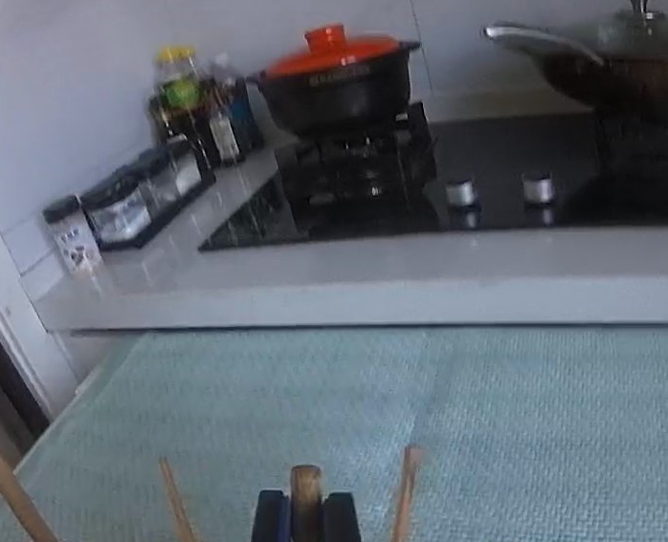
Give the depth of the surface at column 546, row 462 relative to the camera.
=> 0.400 metres
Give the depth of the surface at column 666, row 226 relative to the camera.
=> 0.538 metres
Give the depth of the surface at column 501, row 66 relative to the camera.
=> 0.975 metres
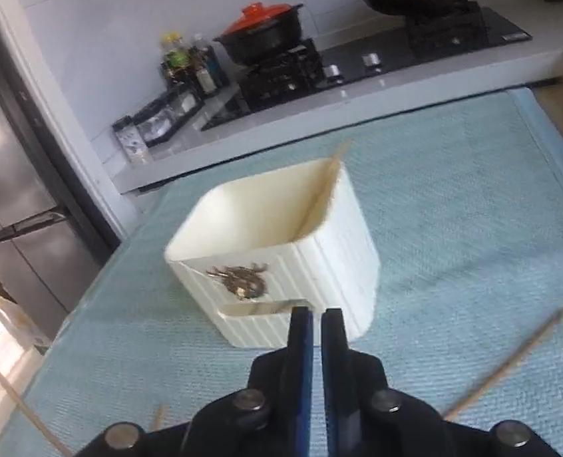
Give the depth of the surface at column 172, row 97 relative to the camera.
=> 1.090 metres
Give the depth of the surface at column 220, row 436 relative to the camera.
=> 0.069 metres
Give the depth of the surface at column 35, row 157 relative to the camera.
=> 0.928 metres
